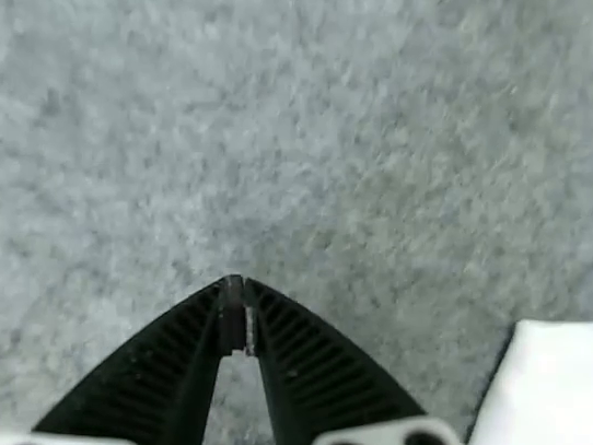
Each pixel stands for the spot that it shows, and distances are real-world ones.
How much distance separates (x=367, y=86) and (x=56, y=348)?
0.340 feet

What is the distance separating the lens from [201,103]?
0.115 m

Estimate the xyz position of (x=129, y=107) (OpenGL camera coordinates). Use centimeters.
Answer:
(-3.9, 2.7, -11.3)

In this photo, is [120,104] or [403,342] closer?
[120,104]

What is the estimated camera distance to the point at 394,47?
121 mm

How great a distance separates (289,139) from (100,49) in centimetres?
4.8

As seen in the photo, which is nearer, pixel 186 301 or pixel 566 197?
pixel 186 301

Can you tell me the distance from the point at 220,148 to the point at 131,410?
6.2 centimetres

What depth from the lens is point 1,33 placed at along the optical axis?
108 mm

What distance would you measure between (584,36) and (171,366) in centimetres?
12.8

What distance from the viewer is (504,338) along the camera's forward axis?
0.149 meters

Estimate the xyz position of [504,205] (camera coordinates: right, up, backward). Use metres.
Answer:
(0.056, 0.005, -0.138)

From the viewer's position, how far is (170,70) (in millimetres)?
112

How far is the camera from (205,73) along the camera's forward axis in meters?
0.114

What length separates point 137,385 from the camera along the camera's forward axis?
88mm

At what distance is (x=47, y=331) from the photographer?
0.416 ft

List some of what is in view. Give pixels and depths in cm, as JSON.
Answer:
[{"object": "white shirt", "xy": [572, 401], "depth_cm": 15.5}]
